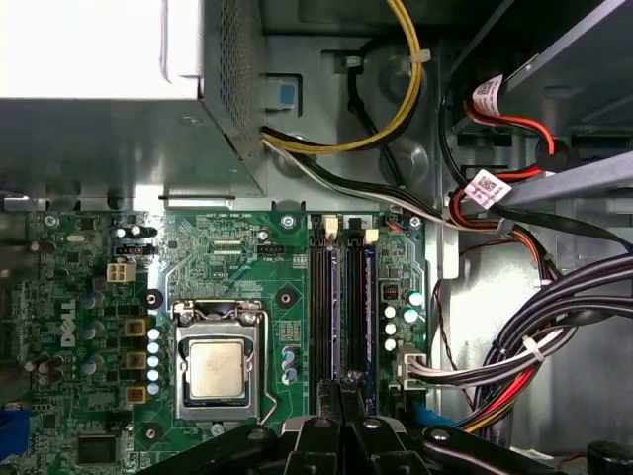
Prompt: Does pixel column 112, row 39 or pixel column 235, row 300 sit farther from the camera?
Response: Pixel column 235, row 300.

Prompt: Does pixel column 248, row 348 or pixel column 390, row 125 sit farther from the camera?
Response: Pixel column 248, row 348.

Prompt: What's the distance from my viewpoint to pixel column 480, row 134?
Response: ~23.2 centimetres.

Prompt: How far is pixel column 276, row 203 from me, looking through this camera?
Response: ~23.3 centimetres.

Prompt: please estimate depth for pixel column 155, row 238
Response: ~22.1 centimetres.

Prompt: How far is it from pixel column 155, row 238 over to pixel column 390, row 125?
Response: ~14.1 centimetres.

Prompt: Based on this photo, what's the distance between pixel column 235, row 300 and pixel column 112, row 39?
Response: ~15.8 centimetres.

